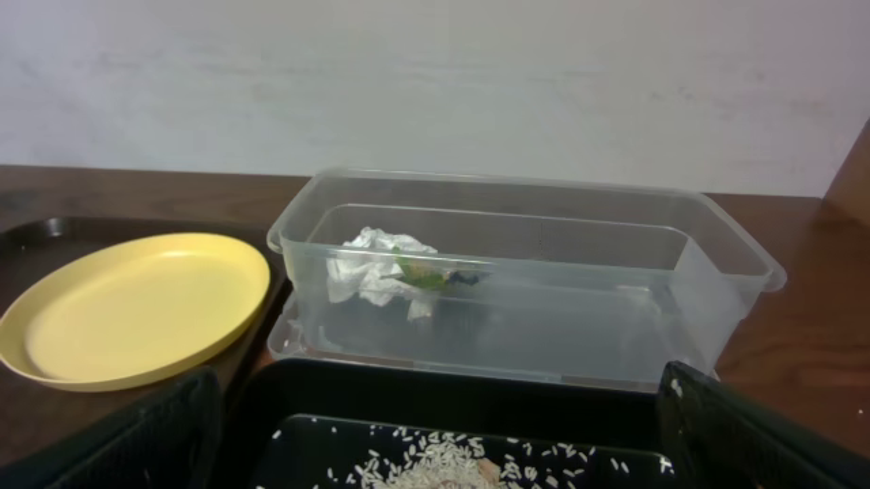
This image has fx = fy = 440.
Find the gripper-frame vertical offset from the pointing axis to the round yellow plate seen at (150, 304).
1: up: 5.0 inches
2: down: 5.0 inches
2

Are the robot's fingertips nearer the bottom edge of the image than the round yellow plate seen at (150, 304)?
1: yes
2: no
1

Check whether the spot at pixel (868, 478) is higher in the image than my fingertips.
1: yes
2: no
2

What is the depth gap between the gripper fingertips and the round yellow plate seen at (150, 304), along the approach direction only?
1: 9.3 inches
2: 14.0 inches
1

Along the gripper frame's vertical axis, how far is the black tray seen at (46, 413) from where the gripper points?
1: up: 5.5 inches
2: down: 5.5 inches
2

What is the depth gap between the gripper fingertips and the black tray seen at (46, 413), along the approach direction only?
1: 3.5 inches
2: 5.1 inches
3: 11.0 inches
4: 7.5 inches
2

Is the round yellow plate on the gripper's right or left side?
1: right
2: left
2

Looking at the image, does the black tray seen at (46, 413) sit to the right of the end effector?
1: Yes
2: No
2

